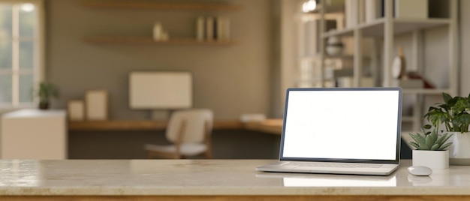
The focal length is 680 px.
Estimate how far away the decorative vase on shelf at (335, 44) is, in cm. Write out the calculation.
Edges: (333, 36), (333, 55)
Real span ≈ 14.0 cm
Span in pixels = 55 - 36 = 19 px
Depth = focal length * real span / span in pixels = 680 * 14.0 / 19 = 501.1 cm
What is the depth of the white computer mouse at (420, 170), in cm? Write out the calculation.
Edges: (408, 170), (432, 170)
Real span ≈ 6.1 cm
Span in pixels = 432 - 408 = 24 px
Depth = focal length * real span / span in pixels = 680 * 6.1 / 24 = 172.8 cm
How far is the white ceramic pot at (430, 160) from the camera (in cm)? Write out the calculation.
Edges: (411, 159), (449, 159)
Real span ≈ 10.4 cm
Span in pixels = 449 - 411 = 38 px
Depth = focal length * real span / span in pixels = 680 * 10.4 / 38 = 186.1 cm
